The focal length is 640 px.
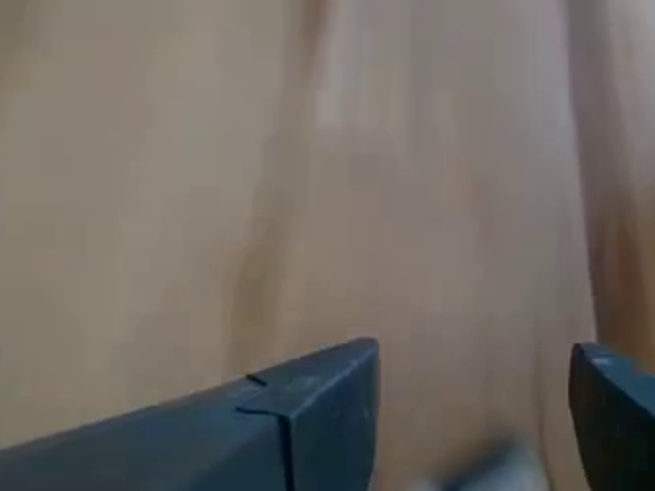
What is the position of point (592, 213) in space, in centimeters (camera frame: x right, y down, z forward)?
(8.4, -1.0, 19.4)

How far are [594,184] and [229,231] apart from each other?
0.12 metres

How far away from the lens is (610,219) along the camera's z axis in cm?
19.3

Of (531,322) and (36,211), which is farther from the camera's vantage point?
(36,211)

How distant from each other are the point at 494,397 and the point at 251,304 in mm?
70

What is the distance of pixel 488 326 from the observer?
175mm

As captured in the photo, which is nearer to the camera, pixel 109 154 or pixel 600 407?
pixel 600 407

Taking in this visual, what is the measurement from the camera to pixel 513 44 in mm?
235

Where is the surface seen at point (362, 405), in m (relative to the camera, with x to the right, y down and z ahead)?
(0.005, 0.022, 0.089)

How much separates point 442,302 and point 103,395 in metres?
0.09

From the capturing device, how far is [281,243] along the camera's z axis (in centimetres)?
18.9

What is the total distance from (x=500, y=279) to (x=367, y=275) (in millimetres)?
39

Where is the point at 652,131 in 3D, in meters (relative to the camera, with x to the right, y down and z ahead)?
(0.114, -0.041, 0.213)

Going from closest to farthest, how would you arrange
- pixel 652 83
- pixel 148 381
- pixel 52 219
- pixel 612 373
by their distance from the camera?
pixel 612 373
pixel 148 381
pixel 52 219
pixel 652 83

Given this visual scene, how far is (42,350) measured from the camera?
174 mm

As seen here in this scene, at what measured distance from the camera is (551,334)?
0.17 metres

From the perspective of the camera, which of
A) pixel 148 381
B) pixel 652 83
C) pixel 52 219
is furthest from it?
pixel 652 83

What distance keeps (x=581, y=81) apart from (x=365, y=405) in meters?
0.18

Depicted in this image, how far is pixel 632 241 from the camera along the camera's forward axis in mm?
189

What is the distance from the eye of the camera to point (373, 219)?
19.3 centimetres

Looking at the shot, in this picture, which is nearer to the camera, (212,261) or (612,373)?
(612,373)

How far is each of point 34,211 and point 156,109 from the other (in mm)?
49

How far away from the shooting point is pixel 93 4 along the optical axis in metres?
0.24
